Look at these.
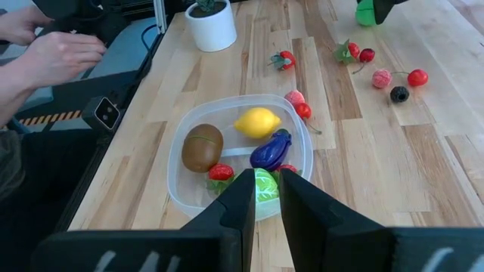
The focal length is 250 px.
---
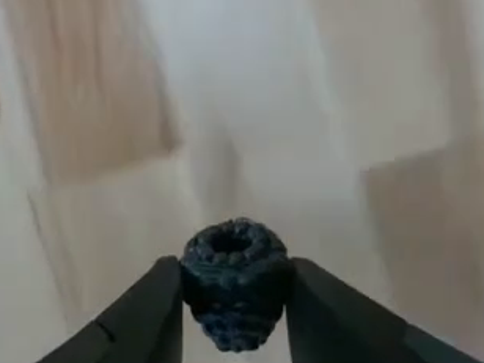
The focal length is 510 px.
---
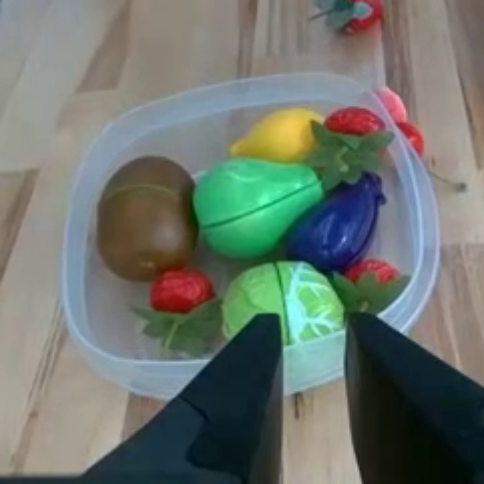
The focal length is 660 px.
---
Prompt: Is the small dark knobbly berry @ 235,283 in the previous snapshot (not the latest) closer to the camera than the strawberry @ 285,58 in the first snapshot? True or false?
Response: True.

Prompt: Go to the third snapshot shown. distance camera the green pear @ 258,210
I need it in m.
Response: 0.29

